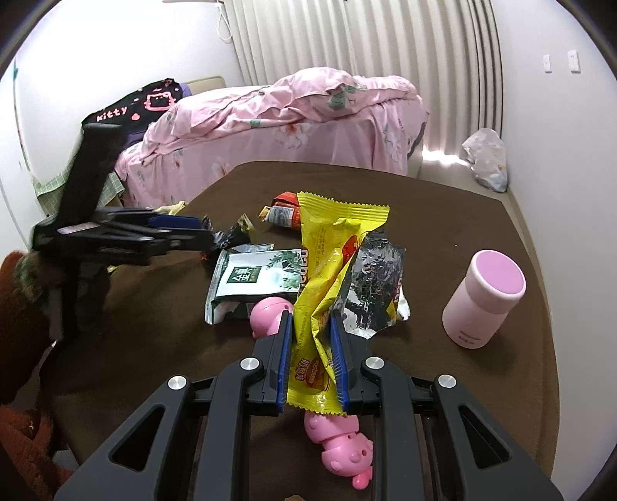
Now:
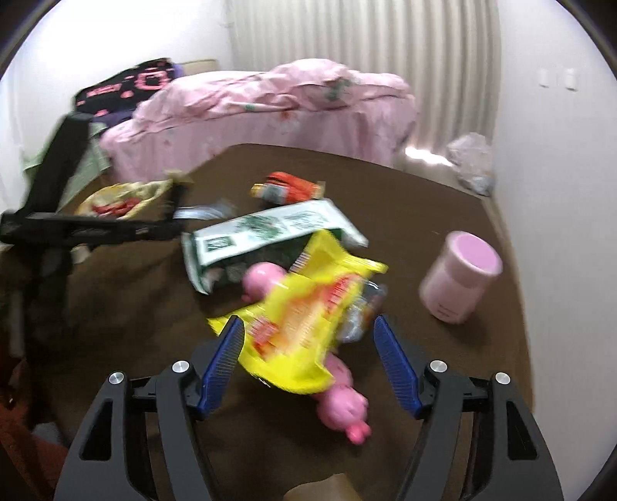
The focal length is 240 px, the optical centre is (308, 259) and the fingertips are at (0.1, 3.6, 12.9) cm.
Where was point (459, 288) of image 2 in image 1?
[482, 313]
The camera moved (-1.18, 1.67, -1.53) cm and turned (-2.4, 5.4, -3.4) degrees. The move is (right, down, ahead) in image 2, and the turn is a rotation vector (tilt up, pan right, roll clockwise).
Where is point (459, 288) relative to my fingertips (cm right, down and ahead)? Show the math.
Match in image 1: (482, 313)
Lens distortion: too large to triangulate
Depth ≈ 16.1 cm
Right of the camera ≈ 11.8 cm
Down from the camera ≈ 2.3 cm
From the fingertips = (right, down, depth) − fingertips = (11.8, 2.3, 16.1) − (0.1, 3.6, 12.9) = (11.7, -1.3, 3.2) cm
Would the fingertips close on that exact spot? no
